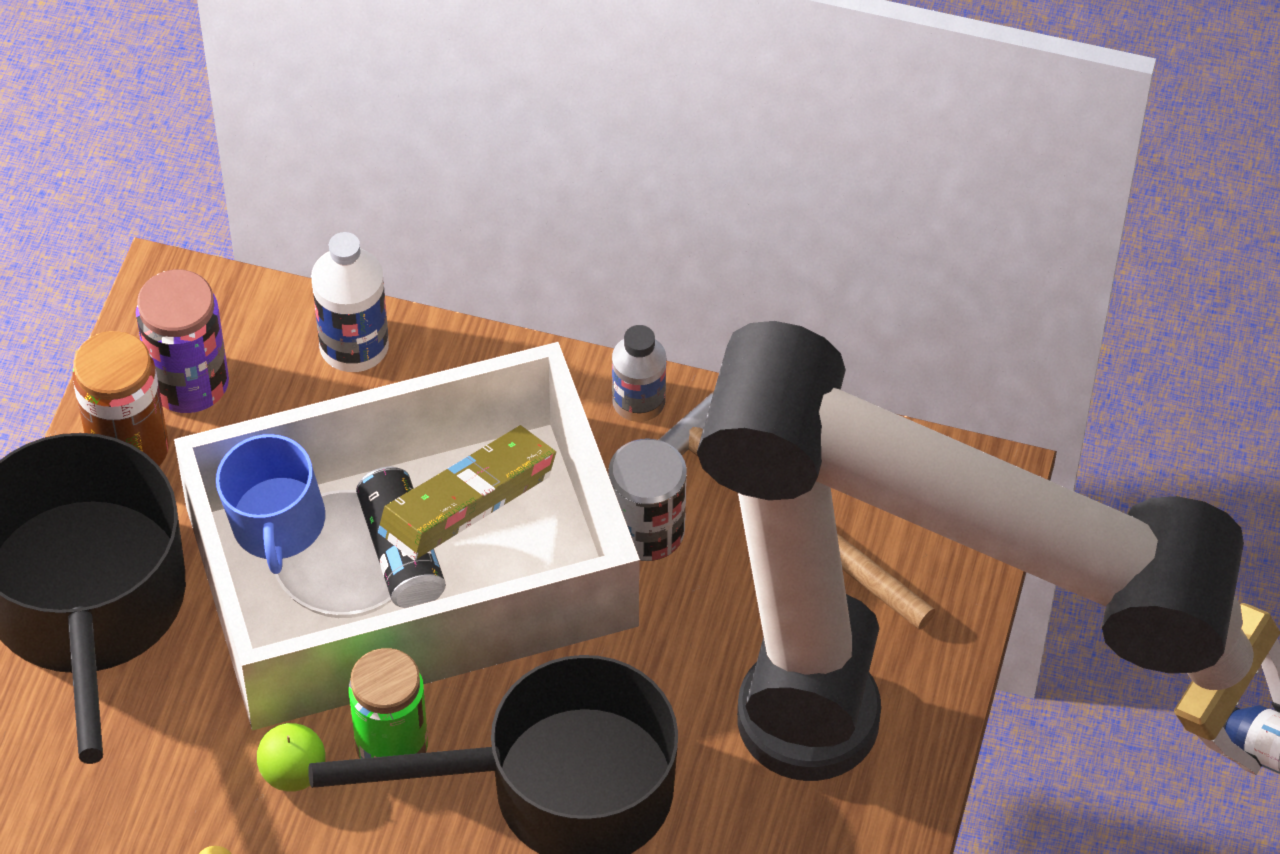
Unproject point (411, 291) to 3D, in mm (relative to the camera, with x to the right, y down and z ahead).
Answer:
(-259, -153, 4154)

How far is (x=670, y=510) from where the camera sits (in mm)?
3482

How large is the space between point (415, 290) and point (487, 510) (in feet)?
2.323

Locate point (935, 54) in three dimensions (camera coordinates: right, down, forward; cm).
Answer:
(28.8, -36.3, 357.5)

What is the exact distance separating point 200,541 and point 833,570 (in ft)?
2.136

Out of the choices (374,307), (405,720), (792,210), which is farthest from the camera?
(792,210)

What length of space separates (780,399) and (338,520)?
0.696 m

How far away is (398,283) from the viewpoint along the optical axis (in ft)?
13.609

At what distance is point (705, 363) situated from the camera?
410.9 centimetres

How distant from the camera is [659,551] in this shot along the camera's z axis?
11.591ft

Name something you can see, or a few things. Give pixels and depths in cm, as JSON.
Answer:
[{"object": "jar", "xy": [183, 339], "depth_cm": 353.8}]

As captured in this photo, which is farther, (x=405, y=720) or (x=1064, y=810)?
(x=1064, y=810)

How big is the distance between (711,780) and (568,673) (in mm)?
167

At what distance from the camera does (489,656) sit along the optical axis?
3466mm

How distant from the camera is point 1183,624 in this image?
3.012 m

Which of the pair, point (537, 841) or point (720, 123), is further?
point (720, 123)

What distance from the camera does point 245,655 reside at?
334.8cm

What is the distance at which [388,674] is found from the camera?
10.918 ft
